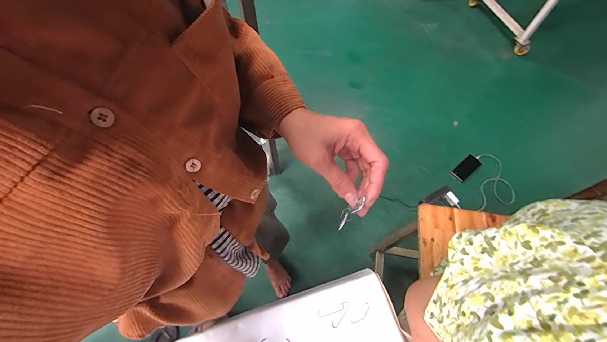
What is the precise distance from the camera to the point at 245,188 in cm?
27.7

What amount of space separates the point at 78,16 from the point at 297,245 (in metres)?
1.229

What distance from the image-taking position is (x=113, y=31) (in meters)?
0.169

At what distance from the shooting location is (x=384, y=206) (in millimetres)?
1391

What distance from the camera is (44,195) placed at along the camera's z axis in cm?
14.8

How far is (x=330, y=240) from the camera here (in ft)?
4.402

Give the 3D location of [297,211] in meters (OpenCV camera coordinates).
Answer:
(-0.029, 0.195, 1.393)

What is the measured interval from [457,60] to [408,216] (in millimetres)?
1194

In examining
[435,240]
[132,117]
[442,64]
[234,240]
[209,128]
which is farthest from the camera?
[442,64]

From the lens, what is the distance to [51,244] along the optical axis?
156 mm

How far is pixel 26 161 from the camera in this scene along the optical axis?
0.143 m

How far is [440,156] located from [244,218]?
1.415m

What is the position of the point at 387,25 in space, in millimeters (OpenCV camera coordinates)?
(595, -1035, 2041)

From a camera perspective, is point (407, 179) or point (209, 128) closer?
point (209, 128)

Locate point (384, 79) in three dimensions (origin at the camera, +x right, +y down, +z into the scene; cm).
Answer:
(52.9, -59.5, 187.2)

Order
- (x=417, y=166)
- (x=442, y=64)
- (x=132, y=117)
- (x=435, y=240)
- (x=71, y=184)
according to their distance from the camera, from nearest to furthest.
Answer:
(x=71, y=184)
(x=132, y=117)
(x=435, y=240)
(x=417, y=166)
(x=442, y=64)

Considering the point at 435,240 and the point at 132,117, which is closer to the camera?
the point at 132,117

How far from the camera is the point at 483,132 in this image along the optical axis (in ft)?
5.127

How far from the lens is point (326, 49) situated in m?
2.126

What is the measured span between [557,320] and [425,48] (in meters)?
2.125

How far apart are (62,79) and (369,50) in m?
2.073

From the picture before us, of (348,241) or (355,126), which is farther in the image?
(348,241)

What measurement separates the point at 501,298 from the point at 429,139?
1.526m
